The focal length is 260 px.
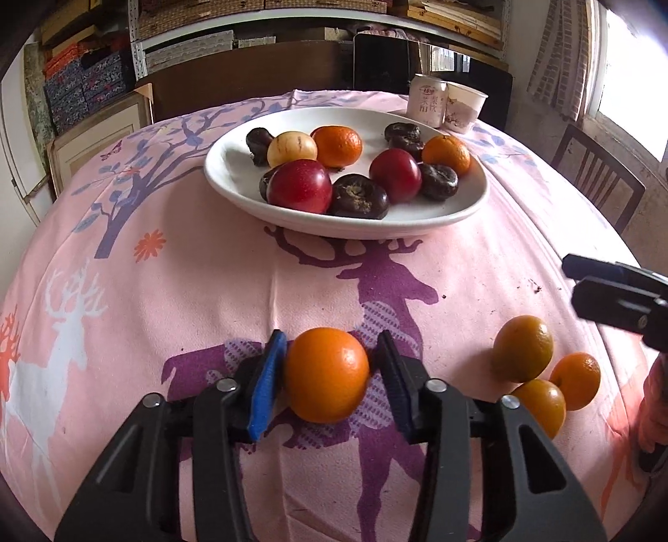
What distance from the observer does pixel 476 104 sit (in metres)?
0.298

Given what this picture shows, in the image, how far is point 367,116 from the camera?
285 mm

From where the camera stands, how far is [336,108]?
28.5cm

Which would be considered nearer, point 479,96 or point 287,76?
point 479,96

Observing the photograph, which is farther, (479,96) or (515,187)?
(479,96)

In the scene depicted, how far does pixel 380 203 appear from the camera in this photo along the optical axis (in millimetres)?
157

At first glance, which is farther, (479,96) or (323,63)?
(323,63)

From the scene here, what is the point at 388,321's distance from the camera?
135 mm

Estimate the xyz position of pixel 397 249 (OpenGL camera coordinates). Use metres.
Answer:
(0.045, 0.017, -0.169)

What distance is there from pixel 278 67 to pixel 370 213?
1.043m

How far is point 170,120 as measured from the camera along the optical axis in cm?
38.0

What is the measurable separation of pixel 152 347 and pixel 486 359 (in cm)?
18.9

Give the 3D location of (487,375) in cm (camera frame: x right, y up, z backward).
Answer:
(8.5, -5.5, -11.3)

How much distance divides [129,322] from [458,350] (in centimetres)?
19.9

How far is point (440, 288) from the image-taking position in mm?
150

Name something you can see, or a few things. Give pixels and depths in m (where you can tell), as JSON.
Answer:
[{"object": "drink can", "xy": [428, 104], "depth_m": 0.319}, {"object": "orange", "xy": [327, 374], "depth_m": 0.090}, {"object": "wooden chair", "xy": [597, 179]}, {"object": "paper cup", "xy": [464, 106], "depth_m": 0.309}, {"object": "white oval plate", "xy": [443, 217]}]

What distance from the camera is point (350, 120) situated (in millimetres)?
287

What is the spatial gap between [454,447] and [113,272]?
230mm
